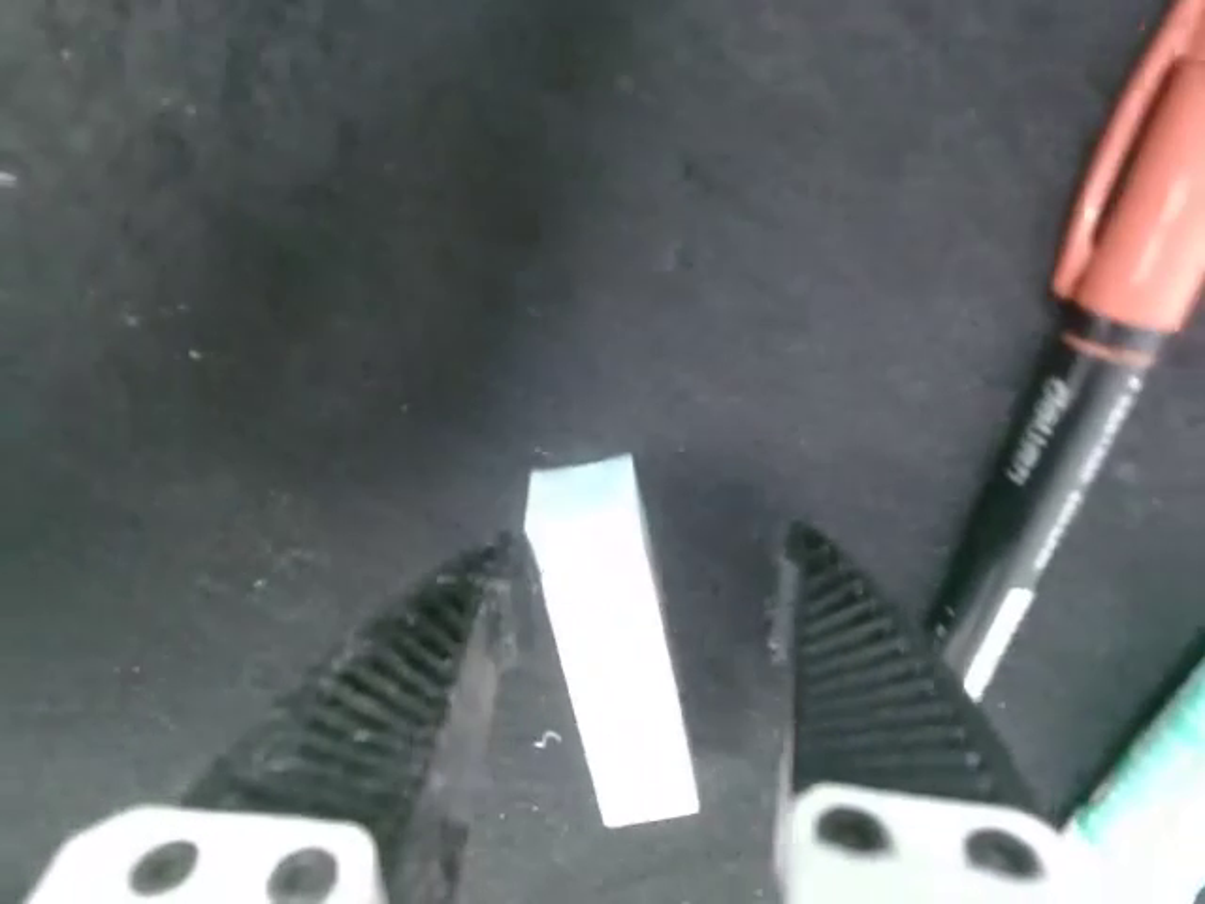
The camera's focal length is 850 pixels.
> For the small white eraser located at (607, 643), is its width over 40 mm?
no
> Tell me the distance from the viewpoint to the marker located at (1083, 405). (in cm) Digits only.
10.7
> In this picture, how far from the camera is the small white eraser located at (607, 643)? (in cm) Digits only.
12.1
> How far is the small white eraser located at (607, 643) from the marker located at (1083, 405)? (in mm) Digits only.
69
